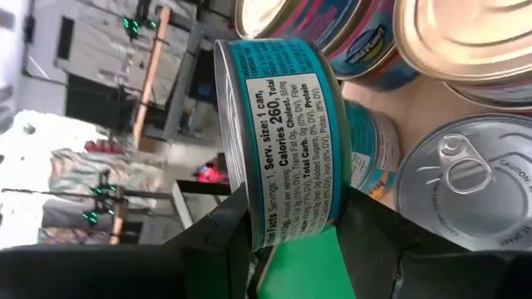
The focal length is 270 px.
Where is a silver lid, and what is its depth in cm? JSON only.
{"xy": [464, 185], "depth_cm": 13.5}
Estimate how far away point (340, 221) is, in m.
0.089
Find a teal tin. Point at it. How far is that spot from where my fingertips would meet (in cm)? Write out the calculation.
Where the fingertips would meet: at (293, 198), depth ≈ 11.0 cm
Teal tin: at (283, 117), depth ≈ 7.7 cm
Ahead = object depth - fingertip depth = 7.7 - 11.0 = -3.3 cm
Right of the fingertips ≈ -0.6 cm
Down from the fingertips ≈ -2.9 cm
Distance = √(ahead² + right² + down²) = √((-3.3)² + (-0.6)² + (-2.9)²) = 4.4 cm
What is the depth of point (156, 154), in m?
3.906
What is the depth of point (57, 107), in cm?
282.9
